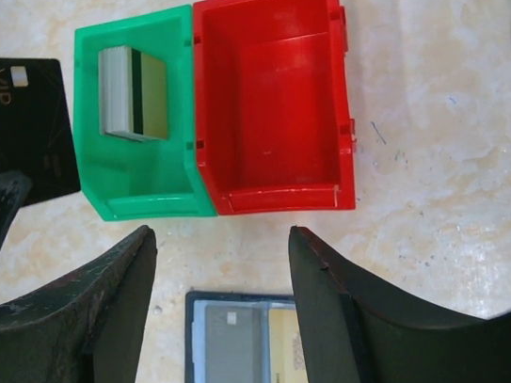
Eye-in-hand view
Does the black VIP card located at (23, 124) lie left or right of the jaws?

Left.

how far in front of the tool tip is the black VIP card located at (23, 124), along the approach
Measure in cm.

8.7 cm.

